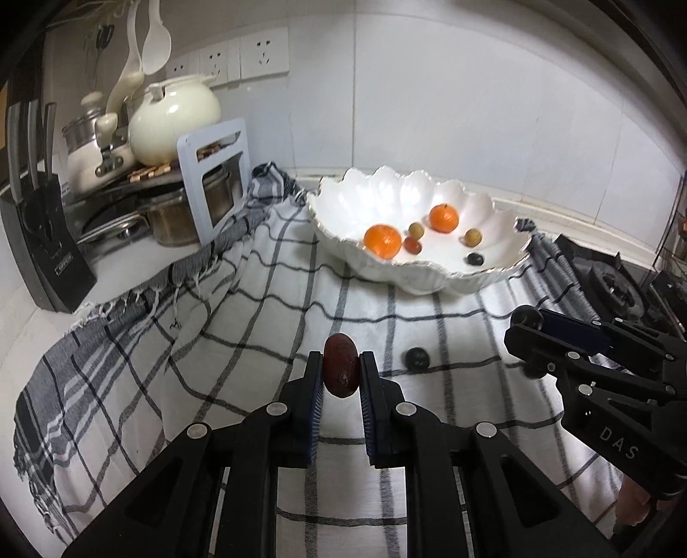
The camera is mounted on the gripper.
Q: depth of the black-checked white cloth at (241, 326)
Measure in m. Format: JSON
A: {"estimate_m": 0.243}
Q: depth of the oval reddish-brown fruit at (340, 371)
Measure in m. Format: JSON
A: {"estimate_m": 0.111}
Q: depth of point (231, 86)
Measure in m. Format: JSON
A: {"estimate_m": 0.332}
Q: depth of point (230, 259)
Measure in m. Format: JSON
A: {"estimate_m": 0.311}
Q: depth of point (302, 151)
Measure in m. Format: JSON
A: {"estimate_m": 0.419}
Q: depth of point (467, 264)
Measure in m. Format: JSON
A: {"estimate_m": 0.310}
